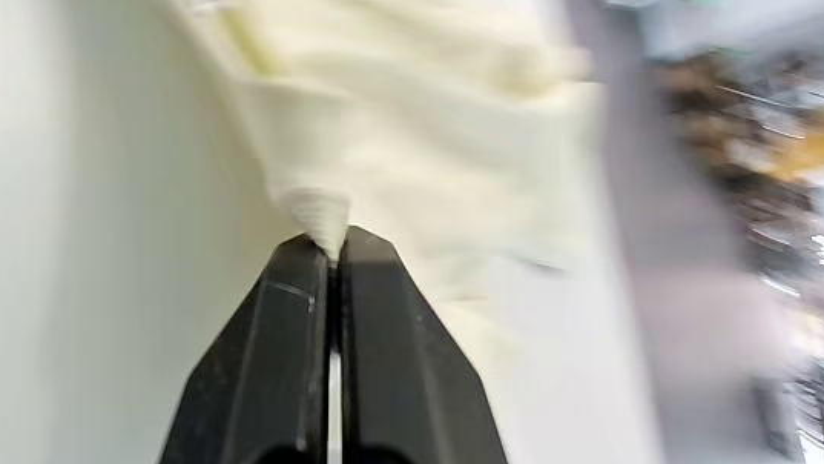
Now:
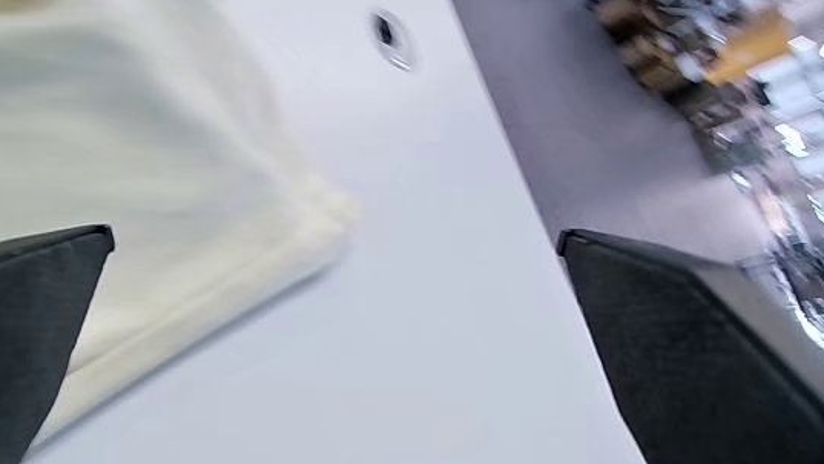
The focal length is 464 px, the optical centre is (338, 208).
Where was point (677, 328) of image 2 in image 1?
on the gripper
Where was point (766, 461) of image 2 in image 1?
on the gripper
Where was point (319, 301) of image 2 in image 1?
hidden
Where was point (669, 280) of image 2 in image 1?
on the gripper
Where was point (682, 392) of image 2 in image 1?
on the gripper
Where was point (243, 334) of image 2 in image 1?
hidden
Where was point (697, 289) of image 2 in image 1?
on the gripper
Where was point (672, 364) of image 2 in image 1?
on the gripper
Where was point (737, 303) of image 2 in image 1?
on the gripper
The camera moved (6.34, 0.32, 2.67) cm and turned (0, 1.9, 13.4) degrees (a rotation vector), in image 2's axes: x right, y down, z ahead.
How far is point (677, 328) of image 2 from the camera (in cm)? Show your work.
In image 1: it moves with the camera, so can't triangulate
Estimated depth ≈ 6.5 cm
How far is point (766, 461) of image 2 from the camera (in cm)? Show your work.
In image 1: it moves with the camera, so can't triangulate
Estimated depth ≈ 5.2 cm
